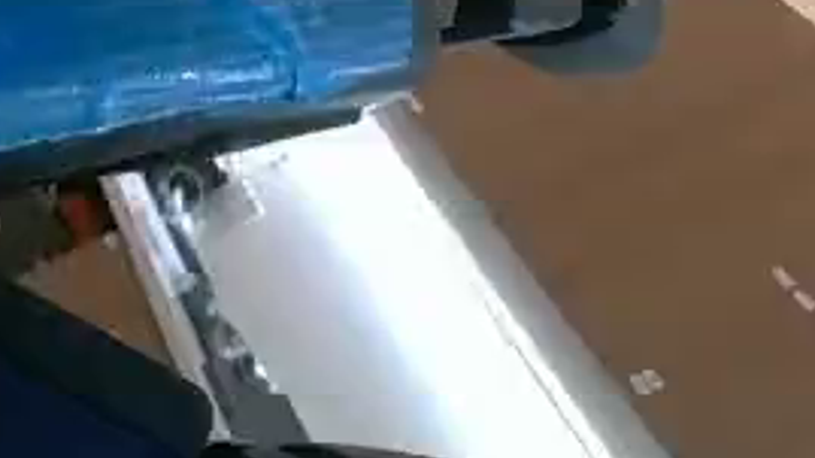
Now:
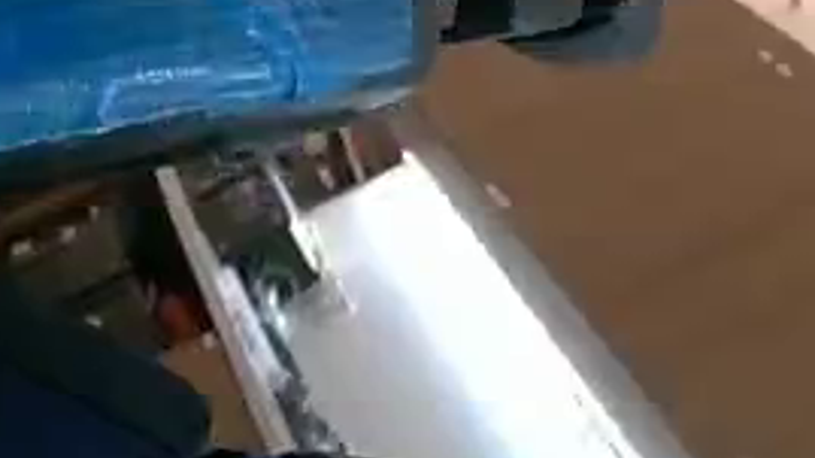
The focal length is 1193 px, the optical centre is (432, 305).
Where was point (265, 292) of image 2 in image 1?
[170, 193]
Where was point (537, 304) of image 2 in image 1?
[448, 210]
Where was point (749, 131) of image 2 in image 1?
[665, 40]
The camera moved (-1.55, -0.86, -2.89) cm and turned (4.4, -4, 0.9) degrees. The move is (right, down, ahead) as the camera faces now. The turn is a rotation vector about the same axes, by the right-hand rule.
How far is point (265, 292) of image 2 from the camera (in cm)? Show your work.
In image 1: (170, 193)
Lens distortion: small
Corrected for the turn = (170, 193) rotated by (-4.4, 4, -0.9) degrees = (256, 289)
Disparity in x = 256 − 265 = -9 px, too small to triangulate
Depth ≈ 307.9 cm
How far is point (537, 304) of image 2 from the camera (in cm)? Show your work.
In image 1: (448, 210)
Lens distortion: small
Corrected for the turn = (448, 210) rotated by (-4.4, 4, -0.9) degrees = (531, 301)
Disparity in x = 531 − 537 = -6 px, too small to triangulate
Depth ≈ 280.7 cm
